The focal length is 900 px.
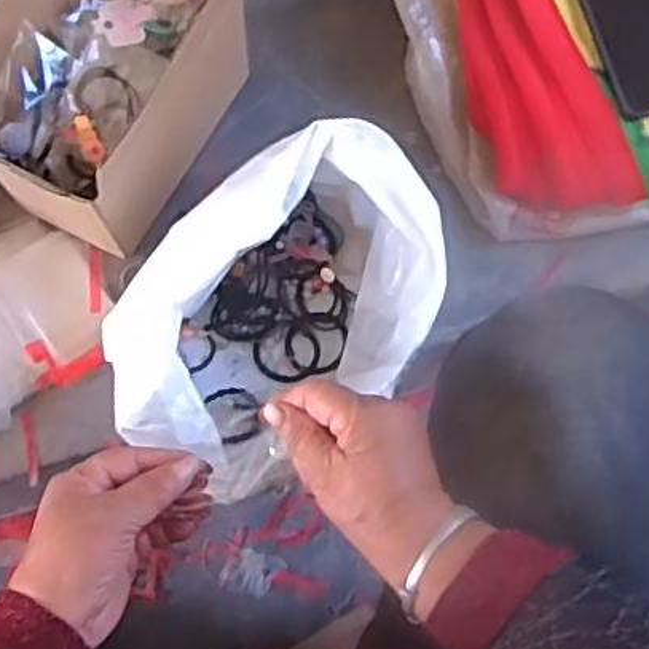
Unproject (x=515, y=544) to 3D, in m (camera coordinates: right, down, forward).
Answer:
(0.094, 0.109, 0.449)

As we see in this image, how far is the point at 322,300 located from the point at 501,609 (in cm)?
35.6

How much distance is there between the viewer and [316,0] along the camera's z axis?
77.7cm

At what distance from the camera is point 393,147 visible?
63.5 cm

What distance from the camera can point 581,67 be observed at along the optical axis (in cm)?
70.4

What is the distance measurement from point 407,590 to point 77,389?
14.55 inches

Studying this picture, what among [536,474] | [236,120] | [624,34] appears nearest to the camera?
[536,474]

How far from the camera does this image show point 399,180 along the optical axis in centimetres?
63.7

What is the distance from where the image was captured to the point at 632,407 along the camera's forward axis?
496 millimetres

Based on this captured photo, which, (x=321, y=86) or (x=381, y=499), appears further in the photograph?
(x=321, y=86)

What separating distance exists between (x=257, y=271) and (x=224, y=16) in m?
0.198

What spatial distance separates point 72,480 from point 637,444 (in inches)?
12.00

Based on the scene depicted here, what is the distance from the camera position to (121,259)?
0.736 metres

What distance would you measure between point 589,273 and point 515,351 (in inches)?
10.38

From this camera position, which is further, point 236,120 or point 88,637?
point 236,120

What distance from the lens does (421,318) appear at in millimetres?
646

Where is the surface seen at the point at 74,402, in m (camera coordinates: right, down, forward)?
(-0.203, 0.063, 0.716)

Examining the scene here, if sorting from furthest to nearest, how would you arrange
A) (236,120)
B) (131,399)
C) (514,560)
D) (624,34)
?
(236,120) → (624,34) → (131,399) → (514,560)

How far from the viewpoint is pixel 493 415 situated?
0.514m

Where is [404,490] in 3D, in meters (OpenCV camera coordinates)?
(0.039, 0.083, 0.453)

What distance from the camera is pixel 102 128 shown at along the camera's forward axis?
63.8cm

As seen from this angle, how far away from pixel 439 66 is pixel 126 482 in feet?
1.431

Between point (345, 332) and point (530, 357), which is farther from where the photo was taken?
point (345, 332)
